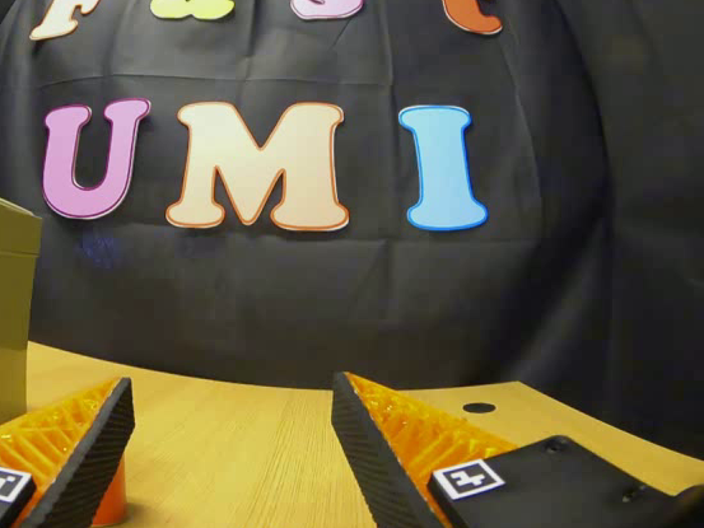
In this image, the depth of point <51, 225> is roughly 30.2 inches.
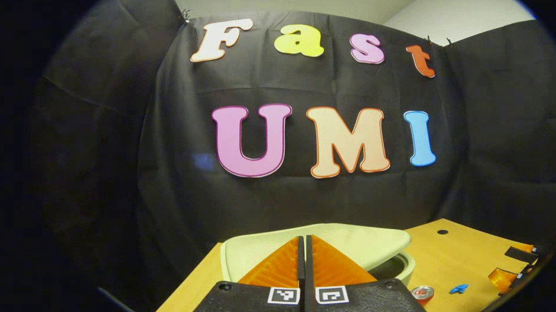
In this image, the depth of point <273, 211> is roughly 25.9 inches.
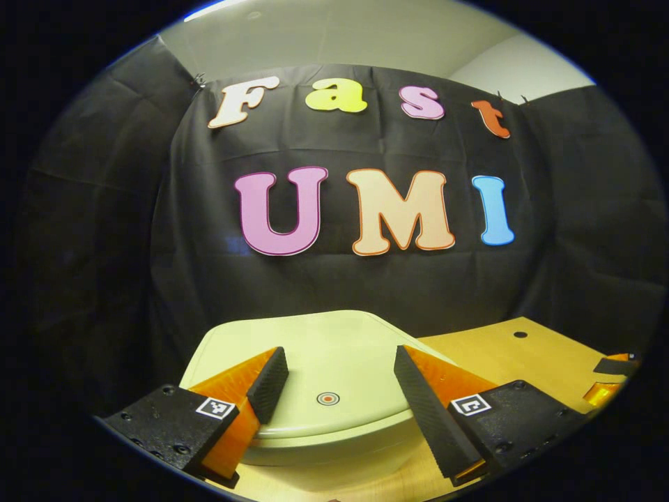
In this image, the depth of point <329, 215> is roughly 24.8 inches.
